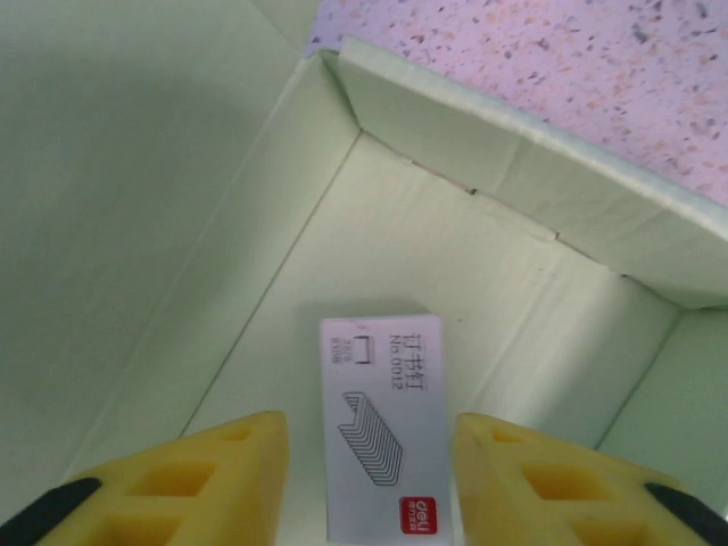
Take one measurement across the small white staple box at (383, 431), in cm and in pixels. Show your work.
Actual span ≈ 3.0 cm
Edges: (324, 434), (448, 429)
Span in the image = sqrt((448 - 324)^2 + (434 - 429)^2) = 124 px
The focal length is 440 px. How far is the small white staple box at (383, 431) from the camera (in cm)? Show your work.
Distance from the camera = focal length * actual span / span in the image = 440 * 3.0 / 124 = 10.6 cm
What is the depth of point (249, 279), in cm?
12.4
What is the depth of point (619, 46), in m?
0.122
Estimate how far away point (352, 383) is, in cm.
11.0
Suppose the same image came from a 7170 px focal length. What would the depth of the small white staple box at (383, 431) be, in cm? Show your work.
Distance from the camera = focal length * actual span / span in the image = 7170 * 3.0 / 124 = 173.5 cm
